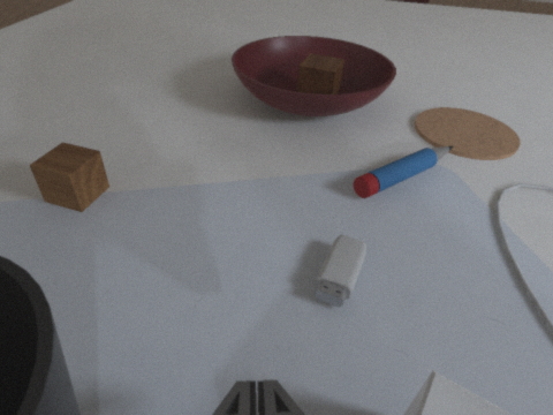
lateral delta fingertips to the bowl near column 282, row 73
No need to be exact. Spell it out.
thirty-two millimetres right
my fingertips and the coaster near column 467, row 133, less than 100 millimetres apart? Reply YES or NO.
NO
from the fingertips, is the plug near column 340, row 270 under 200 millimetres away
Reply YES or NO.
YES
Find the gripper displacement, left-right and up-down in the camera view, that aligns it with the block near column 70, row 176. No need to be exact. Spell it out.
one hundred thirteen millimetres left / eighty-three millimetres up
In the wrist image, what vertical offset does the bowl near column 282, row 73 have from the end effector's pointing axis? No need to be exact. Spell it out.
two hundred eleven millimetres up
